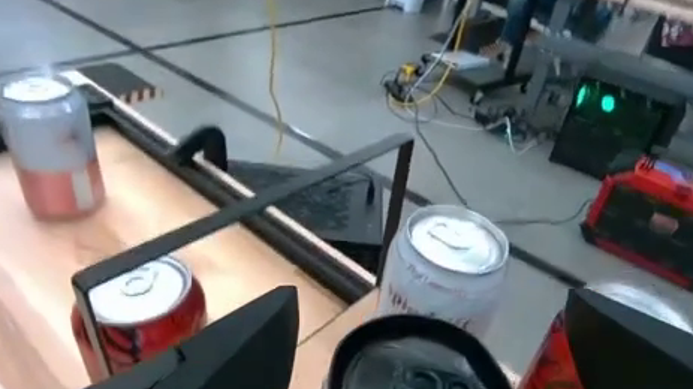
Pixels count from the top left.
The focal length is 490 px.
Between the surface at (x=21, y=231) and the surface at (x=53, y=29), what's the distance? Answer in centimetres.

I'd say 318 centimetres.

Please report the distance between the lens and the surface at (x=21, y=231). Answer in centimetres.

Approximately 46 centimetres.

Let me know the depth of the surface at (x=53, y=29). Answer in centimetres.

311 centimetres from the camera.

